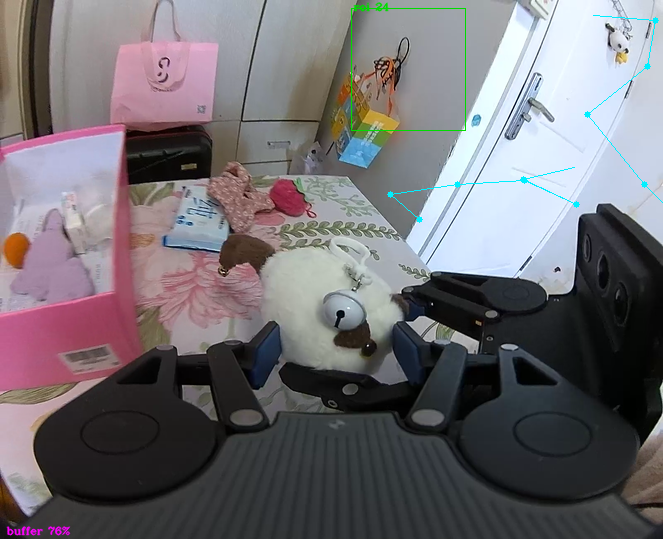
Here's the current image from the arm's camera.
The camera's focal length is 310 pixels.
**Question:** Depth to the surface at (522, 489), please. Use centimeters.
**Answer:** around 3.4 cm

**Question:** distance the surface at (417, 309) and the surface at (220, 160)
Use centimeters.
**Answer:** around 111.6 cm

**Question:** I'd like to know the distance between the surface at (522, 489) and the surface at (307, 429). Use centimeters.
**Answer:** around 4.4 cm

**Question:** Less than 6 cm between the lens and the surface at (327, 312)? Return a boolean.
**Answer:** false

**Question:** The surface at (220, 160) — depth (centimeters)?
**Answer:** around 110.7 cm

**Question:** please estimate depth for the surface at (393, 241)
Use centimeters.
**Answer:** around 47.8 cm

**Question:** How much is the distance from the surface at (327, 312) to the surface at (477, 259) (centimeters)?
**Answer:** around 118.6 cm

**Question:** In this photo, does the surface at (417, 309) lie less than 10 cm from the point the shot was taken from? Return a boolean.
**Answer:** false

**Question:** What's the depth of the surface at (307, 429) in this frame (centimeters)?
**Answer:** around 5.6 cm

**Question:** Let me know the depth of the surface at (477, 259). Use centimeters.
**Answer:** around 117.3 cm

